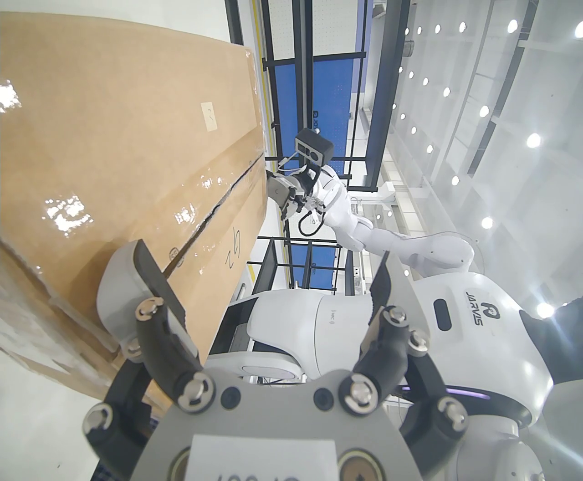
Q1. is point 298,139 more distant from the lens than point 168,187
Reply YES or NO.
A1. YES

Q2. camera distance: point 406,184 less than point 396,65? Reply YES or NO.
A2. NO

Q3. how about point 112,60, is it farther than 60 millimeters from the camera
Reply YES or NO.
A3. YES

Q4. Point 75,316 or point 249,28, farther from camera? Tell me briefly.
A4. The more distant is point 249,28.

Q5. Any idea how far point 406,184 is from point 168,187? Give it in millimetres. Tell me briefly.
A5. Roughly 6150 millimeters in a straight line.

Q6. How far off is point 249,28 from point 298,139? Give it in millimetres. Tell me briefly.
A6. Around 2703 millimeters, point to point.

